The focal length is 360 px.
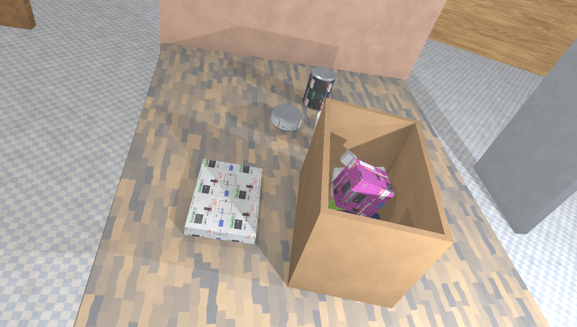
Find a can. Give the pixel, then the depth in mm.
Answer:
[318,87], 1023 mm

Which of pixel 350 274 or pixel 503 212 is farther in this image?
pixel 503 212

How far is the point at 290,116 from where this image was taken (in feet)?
3.184

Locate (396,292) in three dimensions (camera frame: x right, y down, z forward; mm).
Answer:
(189, 226, 630)

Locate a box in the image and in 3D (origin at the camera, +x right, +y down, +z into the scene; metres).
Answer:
(362, 189), at (0.123, 0.043, 0.599)

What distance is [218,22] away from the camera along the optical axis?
3.739 feet

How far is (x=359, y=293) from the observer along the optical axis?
646 mm

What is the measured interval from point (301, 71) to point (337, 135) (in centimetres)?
52.4

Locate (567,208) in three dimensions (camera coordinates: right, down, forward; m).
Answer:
(1.591, 0.258, 2.055)

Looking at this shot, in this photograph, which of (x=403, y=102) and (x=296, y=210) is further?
(x=403, y=102)

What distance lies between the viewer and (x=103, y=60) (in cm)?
210.3

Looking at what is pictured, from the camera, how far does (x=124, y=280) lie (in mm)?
600

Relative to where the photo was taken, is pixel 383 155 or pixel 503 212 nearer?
pixel 383 155

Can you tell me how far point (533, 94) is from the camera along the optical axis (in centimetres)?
177.7

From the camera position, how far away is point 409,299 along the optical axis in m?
0.691

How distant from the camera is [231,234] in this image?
680mm

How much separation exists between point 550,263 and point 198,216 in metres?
1.797

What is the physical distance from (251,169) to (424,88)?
2.302 meters

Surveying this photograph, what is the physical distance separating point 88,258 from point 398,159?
1103mm
